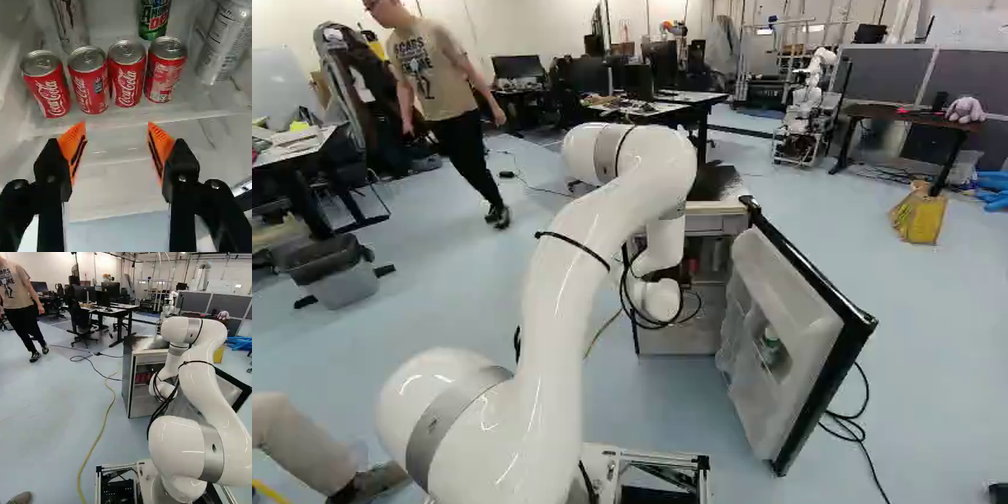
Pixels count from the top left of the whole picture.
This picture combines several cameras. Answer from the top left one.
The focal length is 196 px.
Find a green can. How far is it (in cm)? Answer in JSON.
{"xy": [155, 9], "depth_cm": 39.7}
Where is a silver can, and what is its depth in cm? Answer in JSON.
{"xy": [68, 15], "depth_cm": 36.0}
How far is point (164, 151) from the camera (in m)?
0.150
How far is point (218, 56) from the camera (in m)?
0.318
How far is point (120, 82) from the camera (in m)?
0.296
